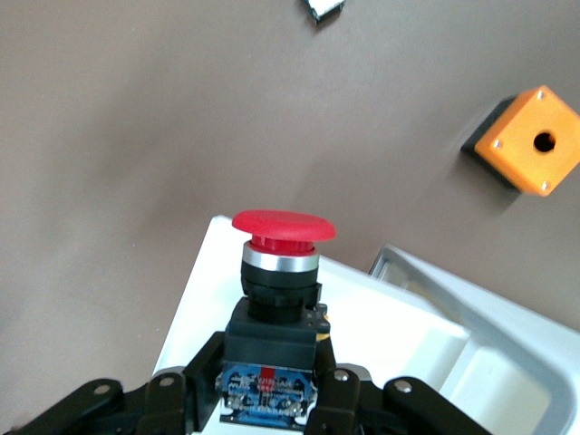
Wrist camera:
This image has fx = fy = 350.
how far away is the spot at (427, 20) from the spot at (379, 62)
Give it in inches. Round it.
3
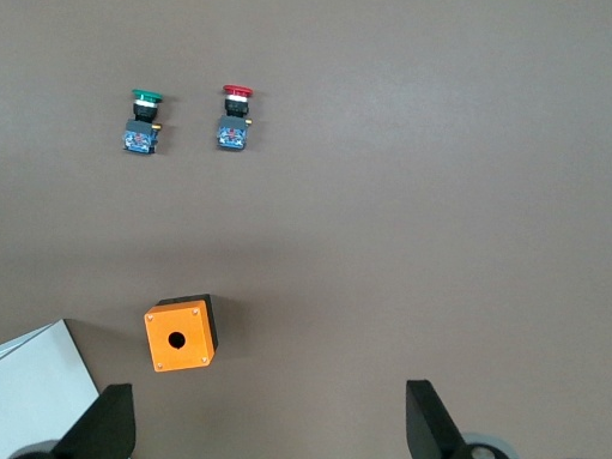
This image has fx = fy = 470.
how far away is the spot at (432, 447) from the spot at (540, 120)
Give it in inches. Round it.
23
